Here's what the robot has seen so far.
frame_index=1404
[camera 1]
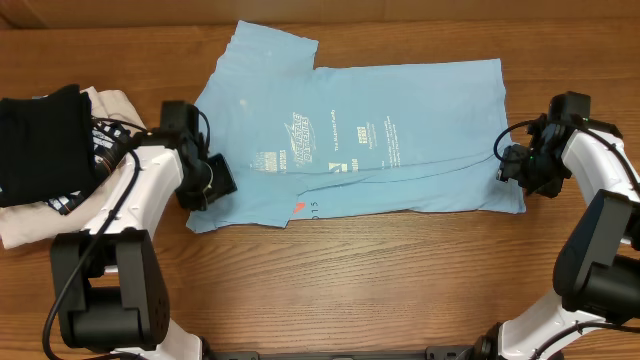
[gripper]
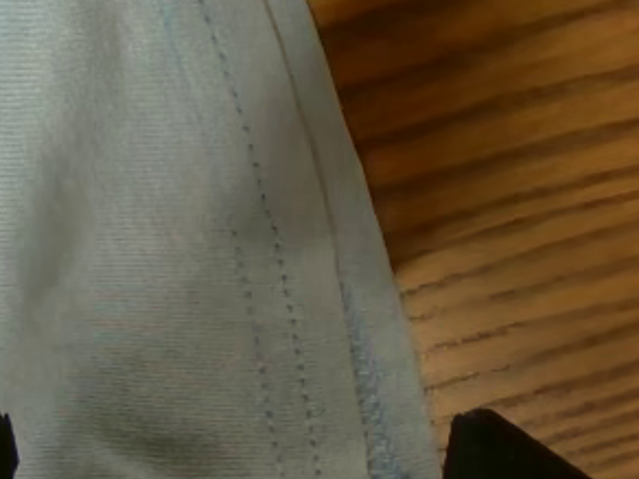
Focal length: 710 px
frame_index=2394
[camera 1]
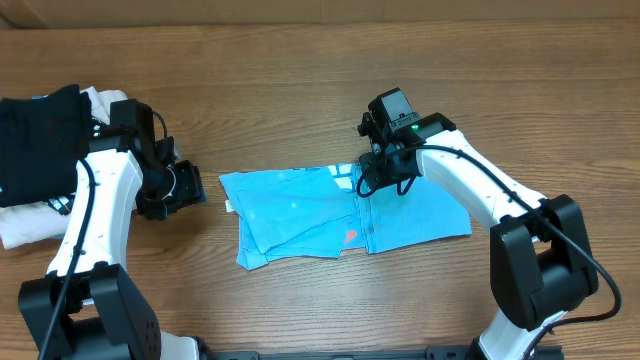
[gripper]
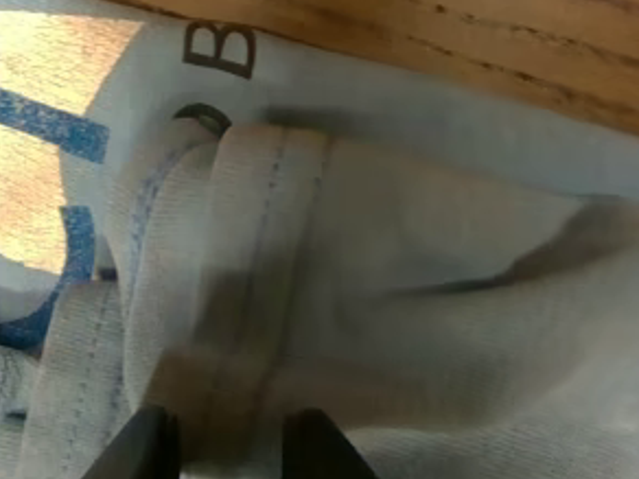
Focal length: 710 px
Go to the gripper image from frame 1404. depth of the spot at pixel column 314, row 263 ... 5 inches.
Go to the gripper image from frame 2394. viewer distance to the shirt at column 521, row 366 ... 5 inches.
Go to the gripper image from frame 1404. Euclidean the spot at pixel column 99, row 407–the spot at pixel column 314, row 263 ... 2 inches.
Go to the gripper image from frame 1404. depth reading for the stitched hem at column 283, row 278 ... 5 inches.
